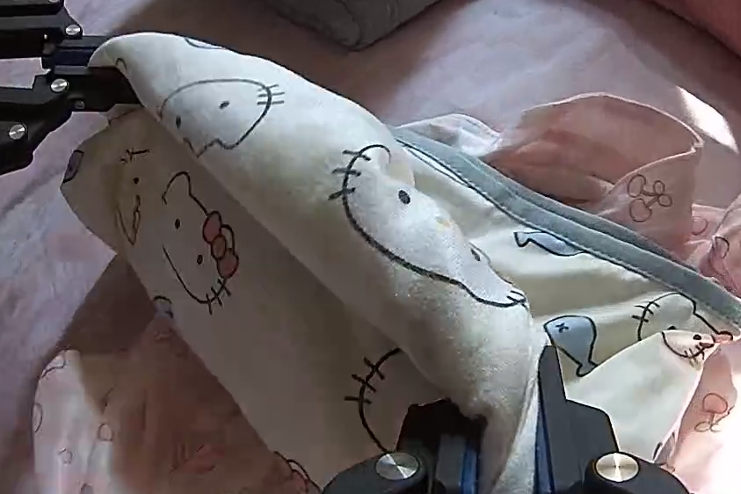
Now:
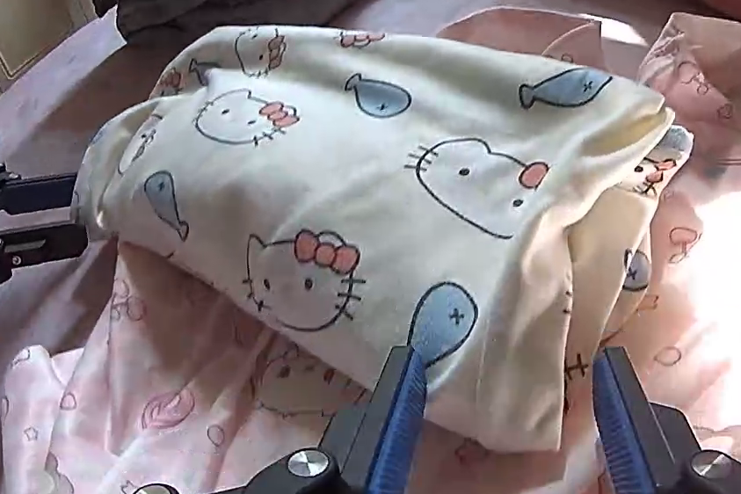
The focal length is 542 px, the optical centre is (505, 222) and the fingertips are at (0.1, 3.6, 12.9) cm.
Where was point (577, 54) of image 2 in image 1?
[670, 182]
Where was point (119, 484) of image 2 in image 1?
out of view
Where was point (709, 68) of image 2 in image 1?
out of view
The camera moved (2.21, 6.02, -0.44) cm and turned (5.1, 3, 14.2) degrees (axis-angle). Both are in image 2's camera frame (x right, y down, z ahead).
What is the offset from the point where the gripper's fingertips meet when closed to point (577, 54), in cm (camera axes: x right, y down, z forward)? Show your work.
In image 1: (670, 182)
Lens distortion: small
With the camera's turn undone = (670, 182) rotated by (-5.1, -3, -14.2) degrees = (630, 195)
Disparity in y = 195 - 54 = 141 px
Pixels from centre = 195 - 222 = -27 px
Depth = (focal length · move down - pixels from centre · move ahead) / disparity = (542 · 6.02 - (-27) · (-0.44)) / 141 = (3262.84 - 11.88) / 141 = 3250.96 / 141 = 23.1 cm
Right of the camera ≈ 3.2 cm
Down from the camera ≈ -7.4 cm
Offset = (right, down, depth) - fingertips = (3.2, -7.4, 23.1) - (0.1, 3.6, 12.9) = (3.1, -11.0, 10.2) cm
Between the fingers? no
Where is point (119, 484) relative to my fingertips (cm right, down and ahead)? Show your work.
In image 1: out of view, so can't triangulate
Estimated depth ≈ 11.9 cm
Right of the camera ≈ -11.8 cm
Down from the camera ≈ 8.0 cm
Offset = (right, down, depth) - fingertips = (-11.8, 8.0, 11.9) - (0.1, 3.6, 12.9) = (-11.9, 4.4, -1.0) cm
Between the fingers? no
